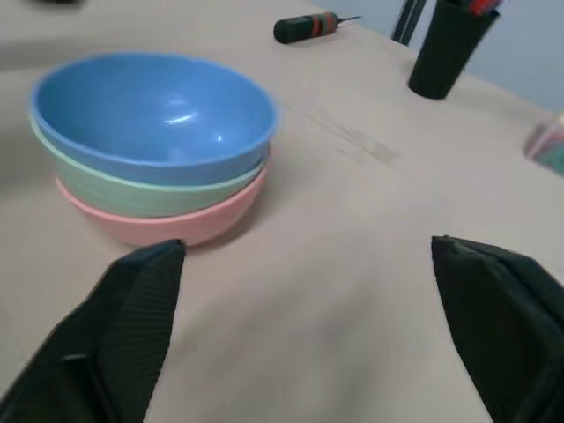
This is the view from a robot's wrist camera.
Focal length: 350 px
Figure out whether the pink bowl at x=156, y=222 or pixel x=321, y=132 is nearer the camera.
The pink bowl at x=156, y=222.
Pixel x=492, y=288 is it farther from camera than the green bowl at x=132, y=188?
No.
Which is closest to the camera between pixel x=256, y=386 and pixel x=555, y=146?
Pixel x=256, y=386.
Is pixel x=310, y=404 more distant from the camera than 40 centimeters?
No.
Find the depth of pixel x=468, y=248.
8.2 centimeters.
